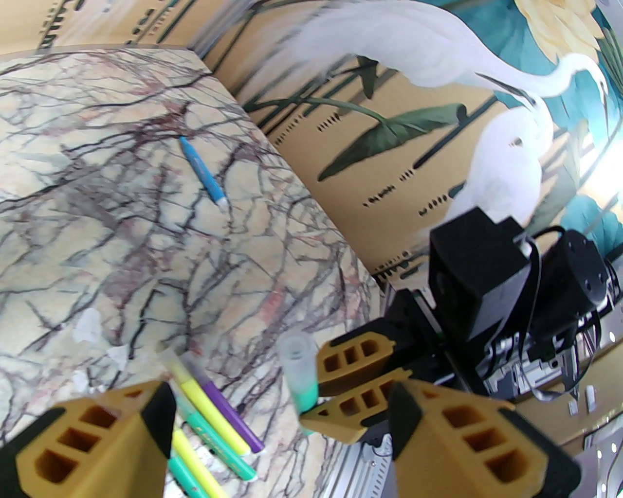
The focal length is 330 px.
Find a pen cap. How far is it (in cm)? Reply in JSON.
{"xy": [297, 348], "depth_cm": 12.6}
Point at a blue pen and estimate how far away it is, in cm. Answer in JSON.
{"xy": [215, 192], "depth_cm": 42.9}
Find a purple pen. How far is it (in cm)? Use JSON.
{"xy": [210, 389], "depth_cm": 27.6}
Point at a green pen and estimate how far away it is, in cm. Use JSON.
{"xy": [187, 408], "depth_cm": 25.0}
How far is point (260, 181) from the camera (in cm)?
54.4
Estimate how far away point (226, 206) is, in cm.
44.7
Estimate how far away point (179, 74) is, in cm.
53.2
